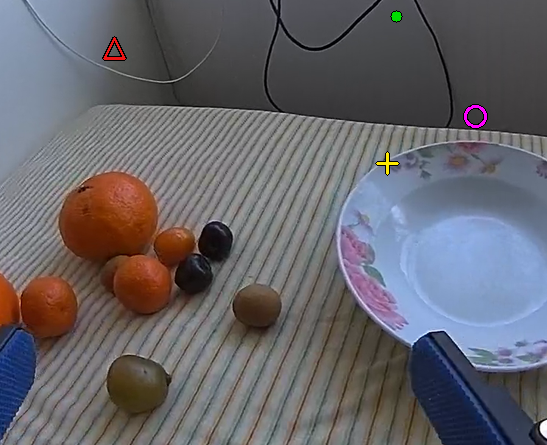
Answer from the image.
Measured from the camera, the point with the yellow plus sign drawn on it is 30 cm away.
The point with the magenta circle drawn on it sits 54 cm from the camera.
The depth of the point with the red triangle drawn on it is 57 cm.
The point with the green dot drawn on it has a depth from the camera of 49 cm.
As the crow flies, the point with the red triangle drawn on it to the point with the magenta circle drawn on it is 50 cm.
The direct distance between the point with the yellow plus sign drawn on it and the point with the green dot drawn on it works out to 29 cm.
